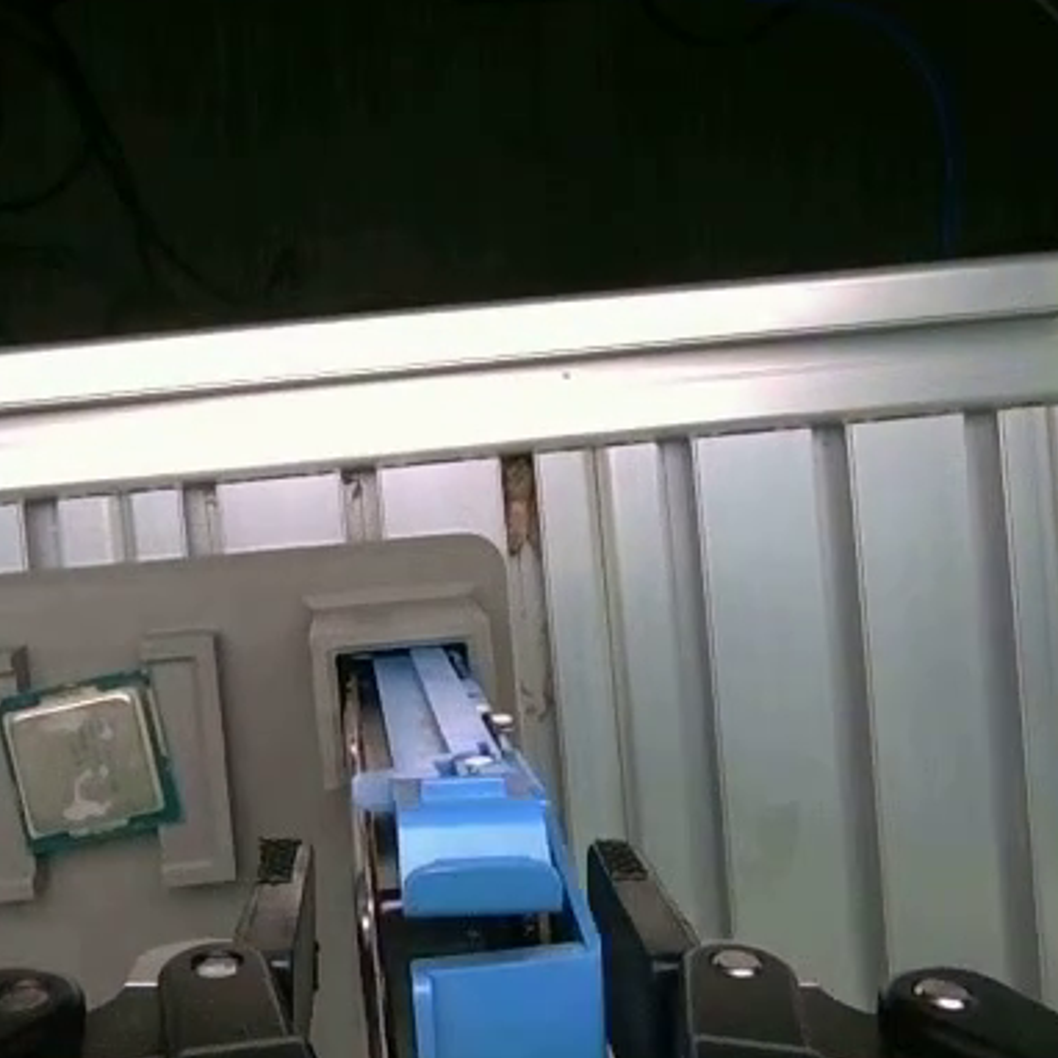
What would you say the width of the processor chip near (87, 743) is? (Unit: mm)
35 millimeters

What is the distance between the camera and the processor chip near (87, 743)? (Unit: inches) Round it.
10 inches

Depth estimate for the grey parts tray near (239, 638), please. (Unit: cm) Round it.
27 centimeters

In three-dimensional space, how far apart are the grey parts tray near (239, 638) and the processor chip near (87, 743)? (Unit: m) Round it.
0.04 meters

